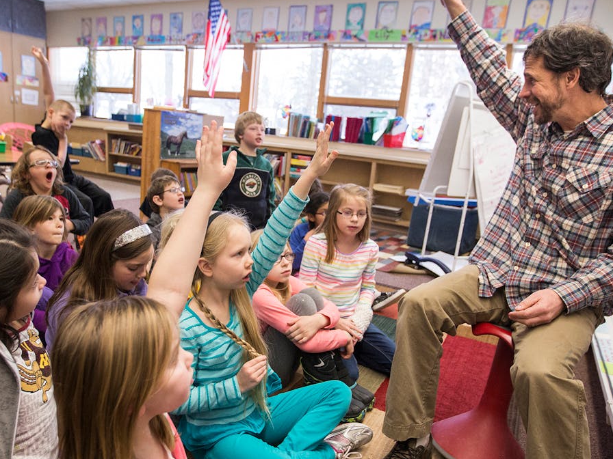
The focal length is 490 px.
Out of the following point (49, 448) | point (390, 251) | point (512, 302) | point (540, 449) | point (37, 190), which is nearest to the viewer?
point (49, 448)

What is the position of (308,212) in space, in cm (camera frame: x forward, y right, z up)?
(302, 0, 10)

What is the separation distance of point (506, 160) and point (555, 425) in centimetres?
290

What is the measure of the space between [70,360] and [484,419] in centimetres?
151

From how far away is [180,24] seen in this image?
774 centimetres

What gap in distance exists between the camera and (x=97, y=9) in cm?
844

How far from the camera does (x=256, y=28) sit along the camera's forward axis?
7128mm

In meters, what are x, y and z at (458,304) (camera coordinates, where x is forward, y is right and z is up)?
(1.59, 0.48, -0.24)

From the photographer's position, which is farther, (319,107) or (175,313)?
(319,107)

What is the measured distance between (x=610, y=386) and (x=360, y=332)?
101 cm

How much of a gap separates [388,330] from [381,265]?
1446 mm

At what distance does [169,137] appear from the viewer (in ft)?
14.3

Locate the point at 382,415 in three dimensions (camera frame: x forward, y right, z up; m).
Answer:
(1.97, 0.30, -0.76)

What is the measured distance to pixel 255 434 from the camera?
1400 mm

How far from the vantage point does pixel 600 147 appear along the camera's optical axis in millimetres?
1510

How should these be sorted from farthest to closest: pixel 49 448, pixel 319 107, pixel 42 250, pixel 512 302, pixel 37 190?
pixel 319 107, pixel 37 190, pixel 42 250, pixel 512 302, pixel 49 448

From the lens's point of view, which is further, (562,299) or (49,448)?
(562,299)

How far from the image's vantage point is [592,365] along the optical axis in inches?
104

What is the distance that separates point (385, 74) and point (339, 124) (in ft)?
2.73

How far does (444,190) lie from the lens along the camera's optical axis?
173 inches

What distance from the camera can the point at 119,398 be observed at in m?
0.64

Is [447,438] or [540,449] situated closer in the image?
[540,449]

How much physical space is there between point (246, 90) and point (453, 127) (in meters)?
4.11
